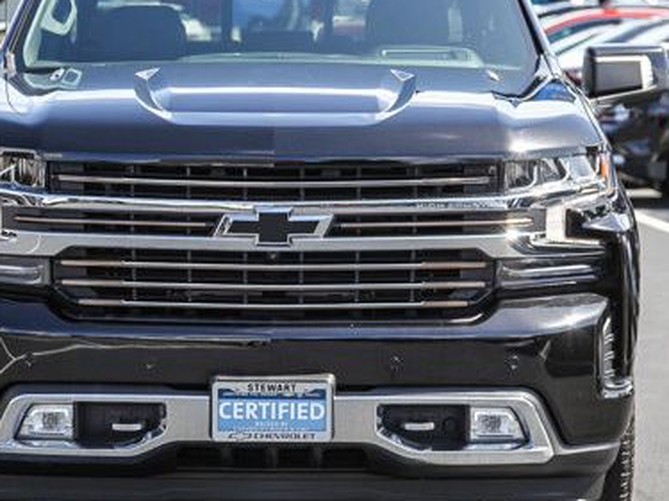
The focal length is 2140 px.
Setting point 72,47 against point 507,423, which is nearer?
point 507,423

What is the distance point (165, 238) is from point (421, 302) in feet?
2.28

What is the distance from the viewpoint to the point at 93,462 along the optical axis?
5575 millimetres

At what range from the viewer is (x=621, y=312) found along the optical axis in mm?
5796

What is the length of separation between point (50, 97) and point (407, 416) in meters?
1.38

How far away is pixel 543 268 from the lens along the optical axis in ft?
18.7

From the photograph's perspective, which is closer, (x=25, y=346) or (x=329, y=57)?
(x=25, y=346)

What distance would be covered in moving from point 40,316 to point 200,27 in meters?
1.70

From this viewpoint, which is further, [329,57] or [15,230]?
[329,57]

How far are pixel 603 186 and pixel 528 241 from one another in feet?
1.19

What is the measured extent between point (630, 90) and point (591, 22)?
21871 mm

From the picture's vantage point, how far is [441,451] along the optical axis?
5.59 m

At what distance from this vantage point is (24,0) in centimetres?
692

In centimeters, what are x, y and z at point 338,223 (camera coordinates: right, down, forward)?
(1, -7, 560)

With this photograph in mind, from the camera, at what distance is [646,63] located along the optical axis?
287 inches

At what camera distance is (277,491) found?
562 cm

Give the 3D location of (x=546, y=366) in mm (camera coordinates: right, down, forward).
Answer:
(555, 303, 5612)

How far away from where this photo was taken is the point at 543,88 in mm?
6396

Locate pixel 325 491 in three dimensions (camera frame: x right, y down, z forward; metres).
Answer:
(-0.02, 0.63, 5.63)

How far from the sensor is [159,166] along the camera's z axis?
5.57 m

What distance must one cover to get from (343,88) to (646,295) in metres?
6.59
